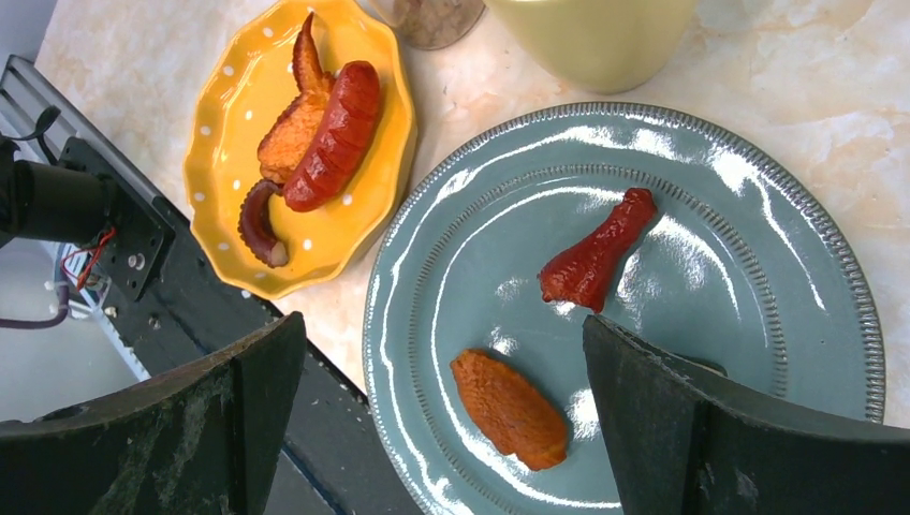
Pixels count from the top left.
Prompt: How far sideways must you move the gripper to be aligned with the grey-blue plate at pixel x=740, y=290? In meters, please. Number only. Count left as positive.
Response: -0.119

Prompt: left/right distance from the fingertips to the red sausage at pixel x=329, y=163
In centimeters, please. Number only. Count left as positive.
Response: 6.7

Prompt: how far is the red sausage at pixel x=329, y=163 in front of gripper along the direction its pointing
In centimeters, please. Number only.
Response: 13.2

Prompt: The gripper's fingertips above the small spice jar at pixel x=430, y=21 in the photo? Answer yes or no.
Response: No.

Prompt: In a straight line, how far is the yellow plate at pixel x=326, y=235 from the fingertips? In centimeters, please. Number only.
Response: 16.3

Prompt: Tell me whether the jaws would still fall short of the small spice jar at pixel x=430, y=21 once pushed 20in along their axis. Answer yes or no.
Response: No.

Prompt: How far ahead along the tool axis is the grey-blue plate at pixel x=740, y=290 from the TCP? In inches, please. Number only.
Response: 1.2

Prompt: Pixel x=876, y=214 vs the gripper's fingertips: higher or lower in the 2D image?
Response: Higher.

